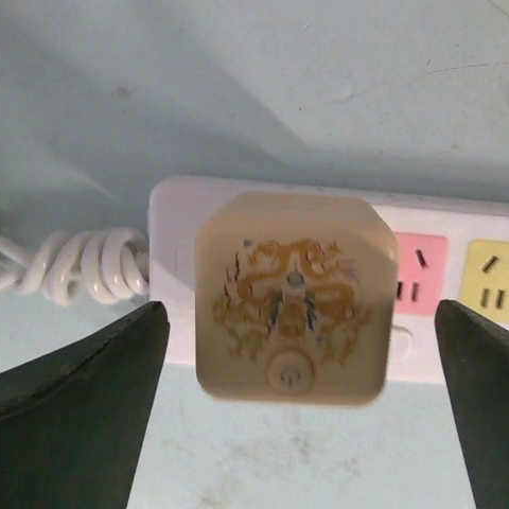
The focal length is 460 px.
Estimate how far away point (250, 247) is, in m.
0.12
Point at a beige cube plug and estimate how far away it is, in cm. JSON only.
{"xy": [295, 292], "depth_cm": 12.4}
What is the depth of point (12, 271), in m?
0.20
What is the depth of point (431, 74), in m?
0.19
